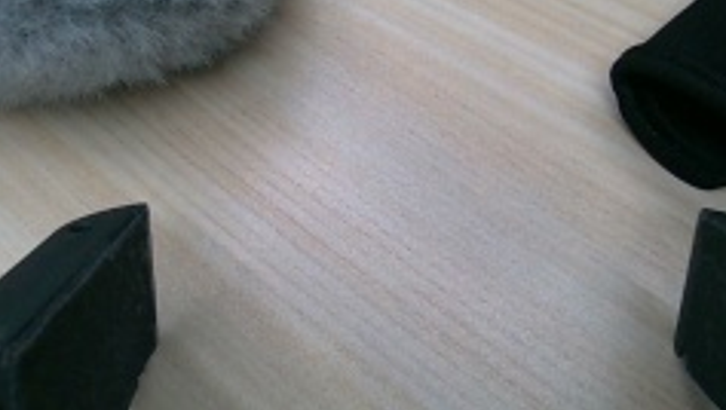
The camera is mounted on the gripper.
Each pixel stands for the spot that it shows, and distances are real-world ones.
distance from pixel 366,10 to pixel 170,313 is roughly 72 mm
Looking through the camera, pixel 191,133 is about 121 mm away.
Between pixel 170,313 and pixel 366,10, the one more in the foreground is pixel 170,313.
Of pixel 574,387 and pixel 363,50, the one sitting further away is pixel 363,50.
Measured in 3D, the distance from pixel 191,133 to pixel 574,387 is 78 mm.
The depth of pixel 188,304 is 106 mm.
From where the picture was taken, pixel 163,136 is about 121 mm away.
